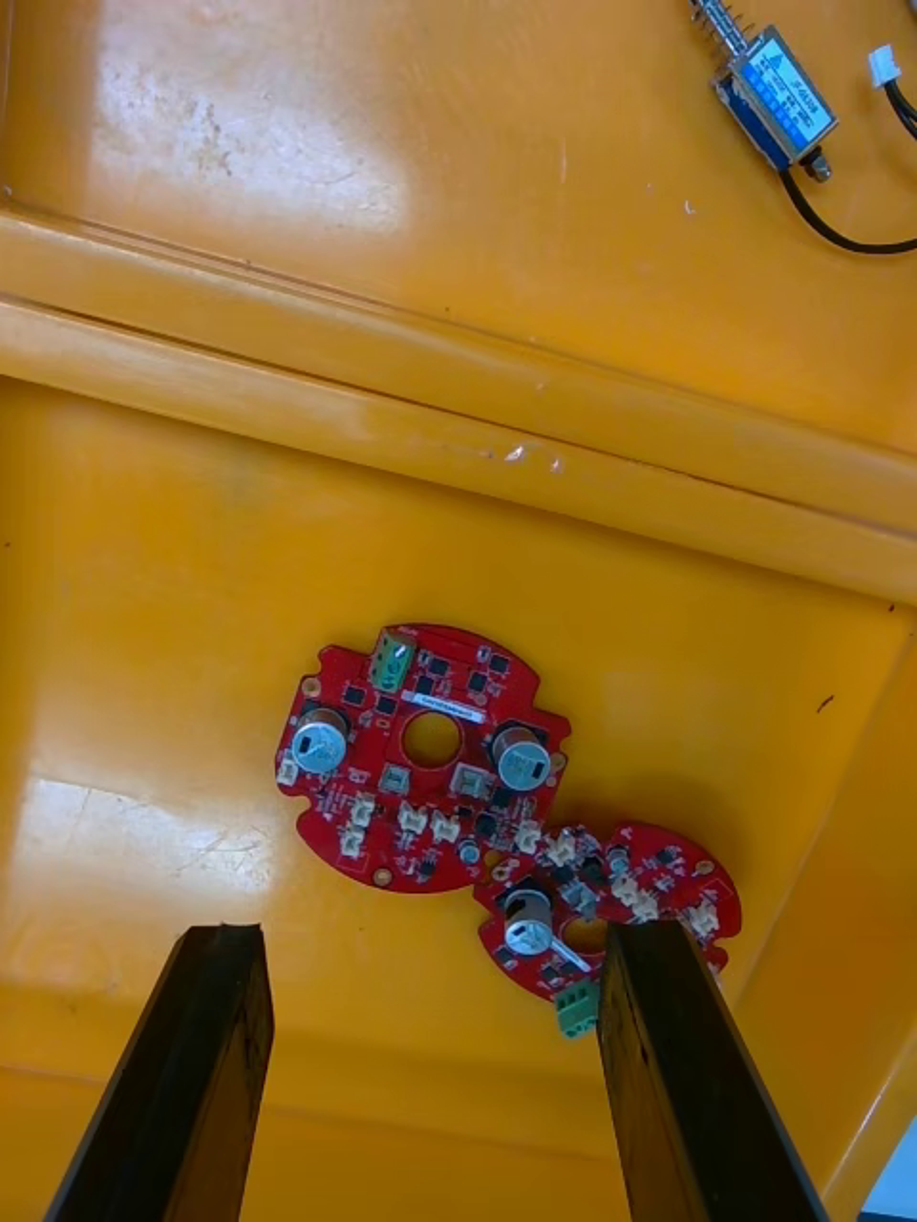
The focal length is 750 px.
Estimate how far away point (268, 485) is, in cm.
22.6
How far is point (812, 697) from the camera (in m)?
0.253
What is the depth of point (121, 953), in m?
0.277
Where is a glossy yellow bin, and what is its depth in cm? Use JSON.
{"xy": [258, 340], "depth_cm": 15.4}
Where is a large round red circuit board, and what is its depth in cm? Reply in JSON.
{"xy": [363, 795], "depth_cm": 24.4}
